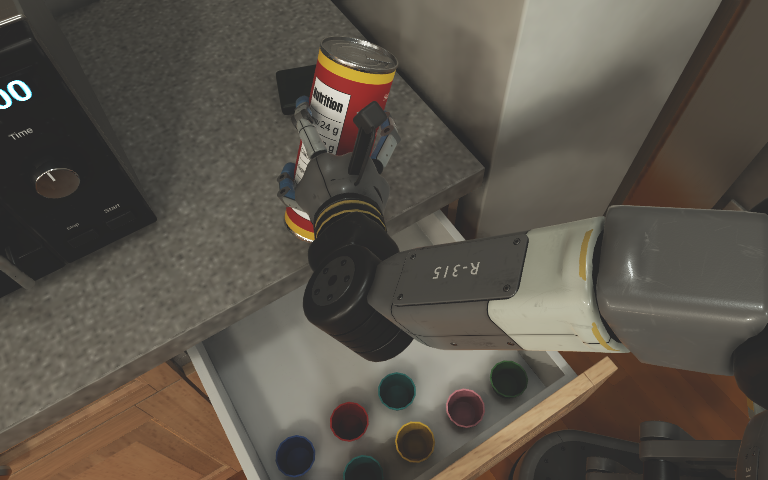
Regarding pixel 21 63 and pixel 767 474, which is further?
pixel 767 474

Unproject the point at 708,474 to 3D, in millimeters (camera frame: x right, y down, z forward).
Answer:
(482, 349, 848)

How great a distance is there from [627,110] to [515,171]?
8.43 inches

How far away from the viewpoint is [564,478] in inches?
45.80

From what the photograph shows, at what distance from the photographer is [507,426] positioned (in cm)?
61.5

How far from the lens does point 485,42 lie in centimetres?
62.0

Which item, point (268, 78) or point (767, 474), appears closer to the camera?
point (767, 474)

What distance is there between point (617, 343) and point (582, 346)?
0.070ft

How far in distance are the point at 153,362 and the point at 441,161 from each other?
42.5cm

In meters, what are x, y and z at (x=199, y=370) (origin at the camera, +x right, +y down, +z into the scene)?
(-0.222, 0.157, 0.687)

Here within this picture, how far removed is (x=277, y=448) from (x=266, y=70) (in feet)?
1.73

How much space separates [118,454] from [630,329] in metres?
0.85

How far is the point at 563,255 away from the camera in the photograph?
0.929ft

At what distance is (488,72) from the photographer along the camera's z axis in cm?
64.3

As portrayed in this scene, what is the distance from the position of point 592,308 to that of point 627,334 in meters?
0.02

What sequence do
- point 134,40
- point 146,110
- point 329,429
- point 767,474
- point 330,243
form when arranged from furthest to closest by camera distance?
point 134,40, point 146,110, point 329,429, point 767,474, point 330,243

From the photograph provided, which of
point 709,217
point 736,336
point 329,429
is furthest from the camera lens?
point 329,429

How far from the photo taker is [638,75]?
2.576ft

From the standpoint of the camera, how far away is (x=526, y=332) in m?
0.30

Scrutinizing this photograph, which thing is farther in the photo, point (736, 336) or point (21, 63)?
point (21, 63)

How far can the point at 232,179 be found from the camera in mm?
740

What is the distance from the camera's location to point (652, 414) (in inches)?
57.46

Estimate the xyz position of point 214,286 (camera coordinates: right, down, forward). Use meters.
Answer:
(-0.196, 0.054, 0.661)
